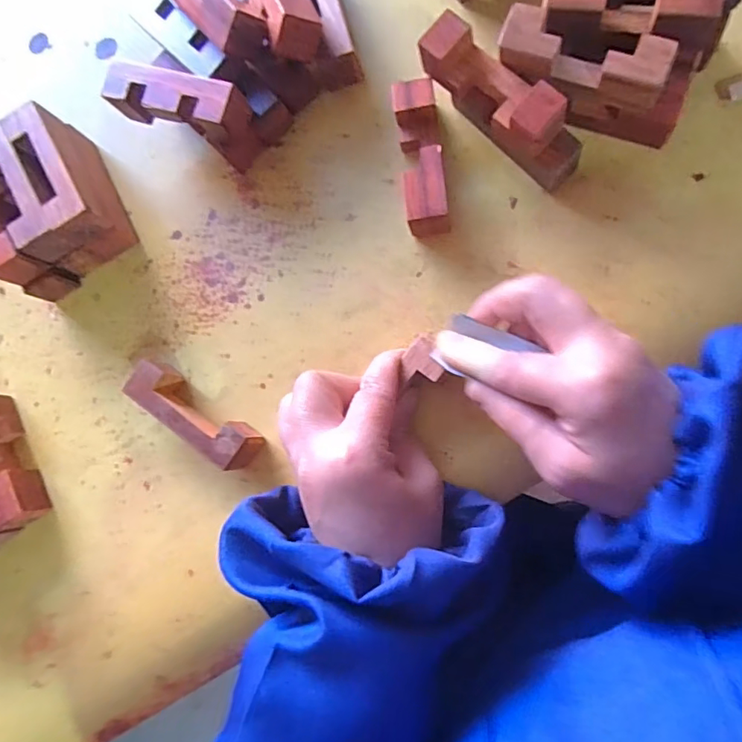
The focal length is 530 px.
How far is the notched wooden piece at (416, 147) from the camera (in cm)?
28.0
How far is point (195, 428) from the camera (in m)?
0.279
